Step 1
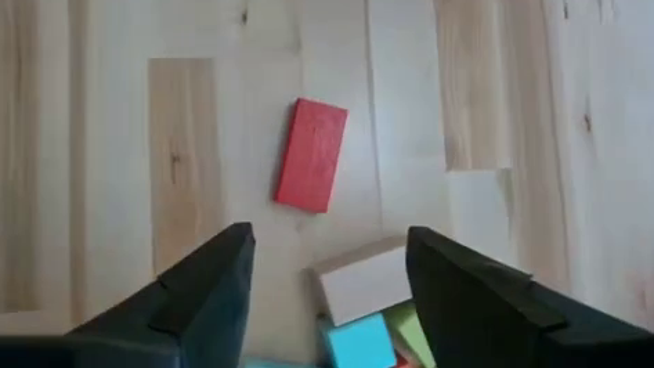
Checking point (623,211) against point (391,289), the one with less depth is point (391,289).
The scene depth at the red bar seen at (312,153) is 25.3 cm.
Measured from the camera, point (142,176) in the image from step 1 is 24.4 cm away.
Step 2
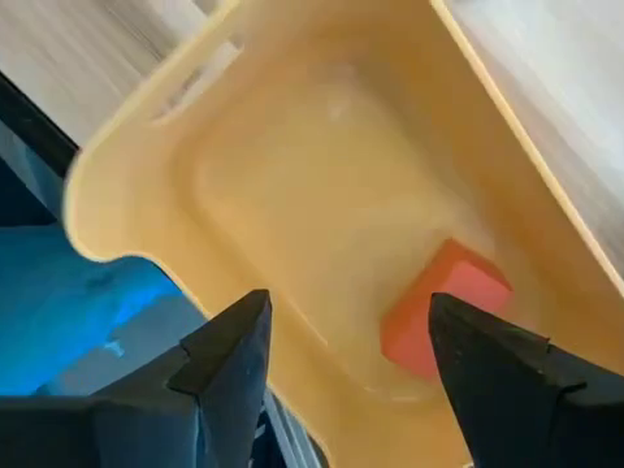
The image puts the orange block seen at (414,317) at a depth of 19.4 cm.
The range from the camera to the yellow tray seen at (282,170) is 20.8 cm.
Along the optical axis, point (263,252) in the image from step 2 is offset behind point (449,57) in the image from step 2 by 9.5 cm.
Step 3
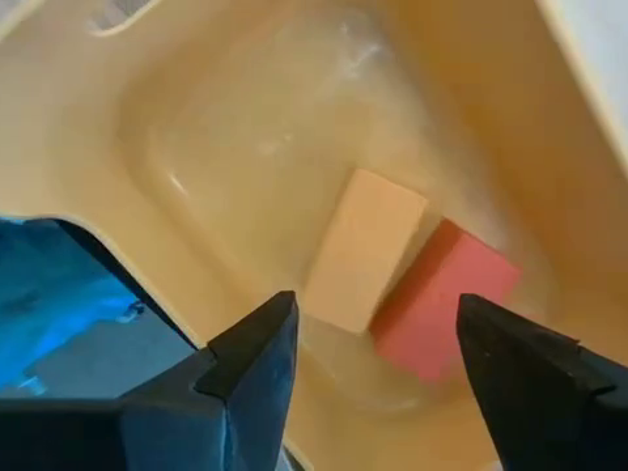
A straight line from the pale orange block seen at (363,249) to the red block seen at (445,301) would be 3.8 cm long.
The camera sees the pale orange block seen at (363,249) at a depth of 16.7 cm.
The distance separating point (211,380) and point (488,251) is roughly 12.3 cm.
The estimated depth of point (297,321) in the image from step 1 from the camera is 25.9 cm.
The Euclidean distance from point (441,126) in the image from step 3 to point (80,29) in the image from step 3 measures 12.7 cm.
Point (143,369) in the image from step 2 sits 6.4 cm from the camera.
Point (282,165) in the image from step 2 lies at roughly 20.7 cm from the camera.
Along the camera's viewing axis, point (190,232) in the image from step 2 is 20.4 cm out.
